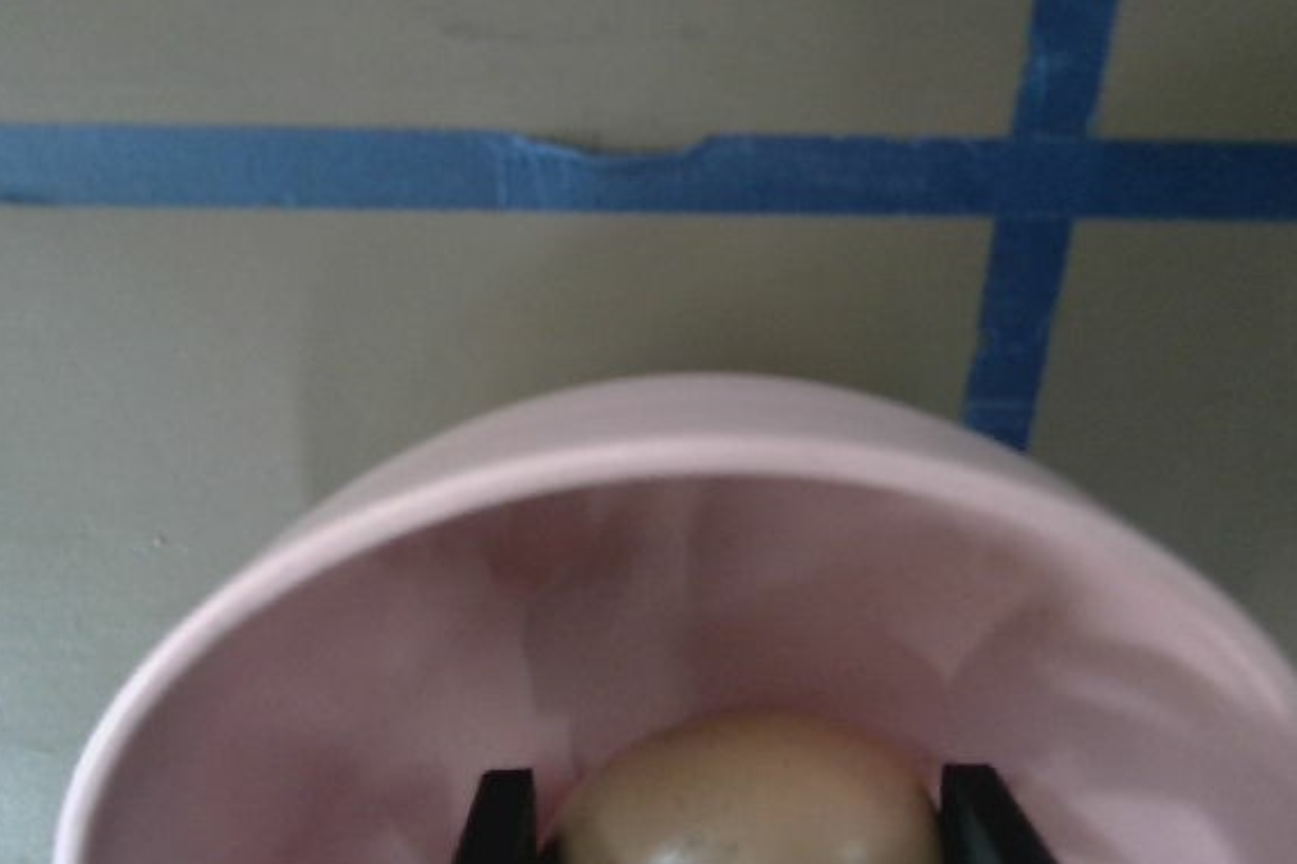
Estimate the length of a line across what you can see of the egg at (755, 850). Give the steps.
Actual size ~ 5.2 cm
Endpoints: (546, 850), (938, 850)
Size in pixels = 938 - 546 = 392 px
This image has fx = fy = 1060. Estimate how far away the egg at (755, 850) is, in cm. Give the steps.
Depth = focal length * actual size / size in pixels = 1060 * 5.2 / 392 = 14.1 cm
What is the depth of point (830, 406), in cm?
11.3
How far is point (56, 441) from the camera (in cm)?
14.3
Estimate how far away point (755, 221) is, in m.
0.130
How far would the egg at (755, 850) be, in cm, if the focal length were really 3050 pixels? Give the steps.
Depth = focal length * actual size / size in pixels = 3050 * 5.2 / 392 = 40.5 cm
